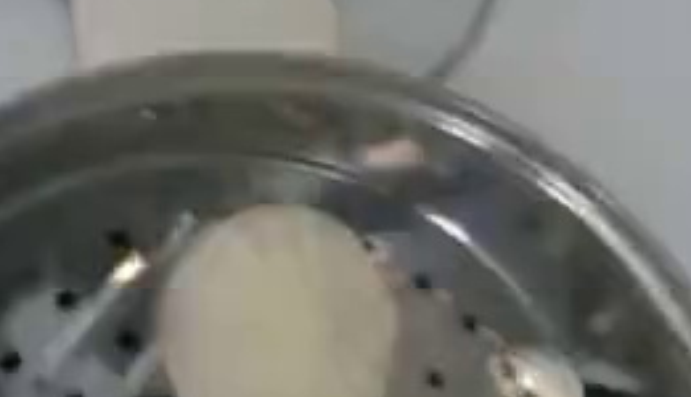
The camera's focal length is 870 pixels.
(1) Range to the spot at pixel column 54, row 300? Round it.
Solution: 26 centimetres
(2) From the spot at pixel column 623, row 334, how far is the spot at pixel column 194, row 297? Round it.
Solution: 13 centimetres
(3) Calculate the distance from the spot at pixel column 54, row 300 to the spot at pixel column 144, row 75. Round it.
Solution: 9 centimetres
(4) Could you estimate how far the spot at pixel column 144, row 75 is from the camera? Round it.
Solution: 21 centimetres
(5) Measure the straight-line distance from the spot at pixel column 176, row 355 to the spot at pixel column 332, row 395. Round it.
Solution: 5 centimetres
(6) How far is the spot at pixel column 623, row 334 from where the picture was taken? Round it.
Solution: 27 centimetres
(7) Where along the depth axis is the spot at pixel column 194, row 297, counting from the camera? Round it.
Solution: 25 centimetres
